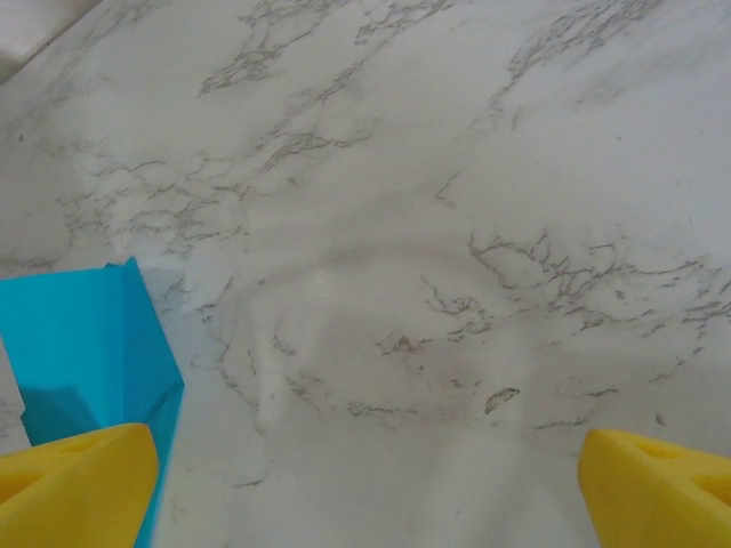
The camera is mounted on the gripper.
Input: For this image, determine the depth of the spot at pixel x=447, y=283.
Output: About 18 cm
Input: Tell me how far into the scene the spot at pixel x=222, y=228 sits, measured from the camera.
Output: About 25 cm
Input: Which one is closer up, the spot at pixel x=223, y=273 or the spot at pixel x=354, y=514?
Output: The spot at pixel x=354, y=514
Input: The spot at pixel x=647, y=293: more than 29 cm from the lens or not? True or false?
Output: False
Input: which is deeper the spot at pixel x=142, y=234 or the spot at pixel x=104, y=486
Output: The spot at pixel x=142, y=234
